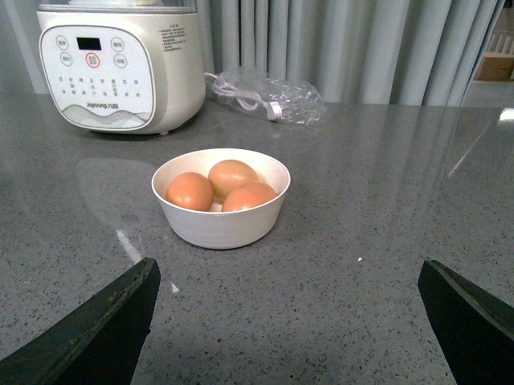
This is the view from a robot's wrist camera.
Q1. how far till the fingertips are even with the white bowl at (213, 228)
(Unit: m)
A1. ~0.121 meters

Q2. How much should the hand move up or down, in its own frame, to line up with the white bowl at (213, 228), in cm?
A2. Down 7.3 centimeters

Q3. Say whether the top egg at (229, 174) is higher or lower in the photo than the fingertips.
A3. Higher

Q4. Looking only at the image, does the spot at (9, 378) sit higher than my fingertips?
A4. Nope

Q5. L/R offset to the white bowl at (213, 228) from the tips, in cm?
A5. Left 4.2 centimeters

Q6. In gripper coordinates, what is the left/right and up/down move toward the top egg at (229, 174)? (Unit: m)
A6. Left 0.035 meters, down 0.061 meters

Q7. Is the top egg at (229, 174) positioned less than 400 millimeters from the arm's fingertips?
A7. Yep

